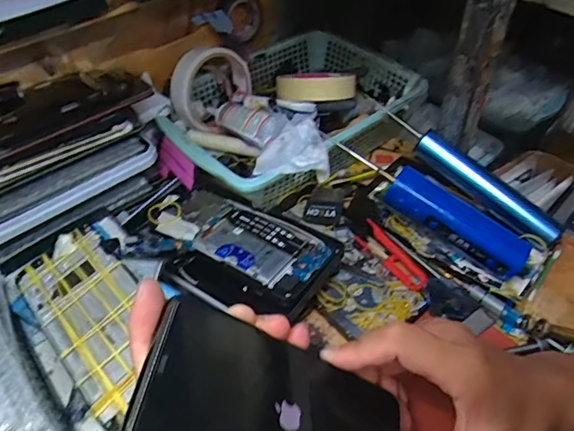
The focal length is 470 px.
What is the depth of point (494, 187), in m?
0.445
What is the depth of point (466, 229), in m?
0.408
